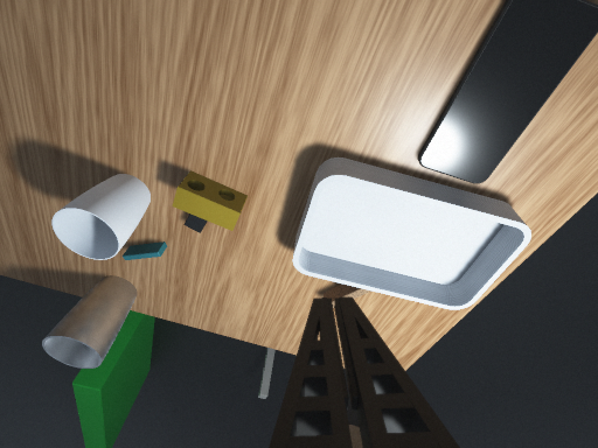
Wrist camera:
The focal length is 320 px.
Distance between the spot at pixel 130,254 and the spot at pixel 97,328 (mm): 100
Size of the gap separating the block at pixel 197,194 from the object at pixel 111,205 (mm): 40
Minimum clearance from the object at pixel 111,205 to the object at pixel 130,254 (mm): 49
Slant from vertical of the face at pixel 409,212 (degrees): 90
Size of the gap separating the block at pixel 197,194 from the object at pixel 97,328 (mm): 199
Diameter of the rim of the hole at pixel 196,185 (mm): 19
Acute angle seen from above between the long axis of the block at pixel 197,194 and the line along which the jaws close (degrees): 27
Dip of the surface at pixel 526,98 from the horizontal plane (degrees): 0
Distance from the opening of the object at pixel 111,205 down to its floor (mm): 80
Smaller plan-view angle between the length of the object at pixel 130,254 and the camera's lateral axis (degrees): 12
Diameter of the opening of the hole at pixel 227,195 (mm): 19
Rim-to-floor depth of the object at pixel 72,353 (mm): 106
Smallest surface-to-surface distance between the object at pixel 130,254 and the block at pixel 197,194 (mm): 93
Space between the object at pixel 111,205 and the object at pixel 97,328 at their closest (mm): 121
